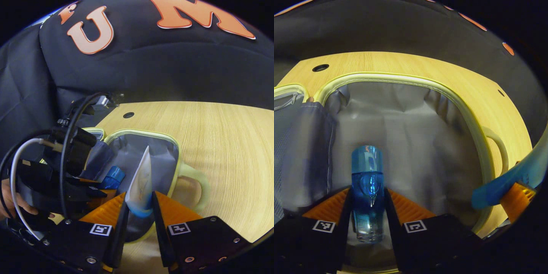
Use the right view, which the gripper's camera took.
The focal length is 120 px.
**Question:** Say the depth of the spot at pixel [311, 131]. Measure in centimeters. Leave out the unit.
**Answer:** 9.6

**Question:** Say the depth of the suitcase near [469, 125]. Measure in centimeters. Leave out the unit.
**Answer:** 17.3

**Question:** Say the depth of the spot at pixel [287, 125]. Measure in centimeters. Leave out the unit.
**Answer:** 11.0

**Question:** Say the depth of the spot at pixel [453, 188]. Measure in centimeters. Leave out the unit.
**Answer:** 17.1

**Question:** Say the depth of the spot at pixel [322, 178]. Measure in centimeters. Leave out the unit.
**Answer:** 9.9

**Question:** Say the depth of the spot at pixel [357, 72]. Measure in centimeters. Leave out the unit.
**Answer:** 15.1

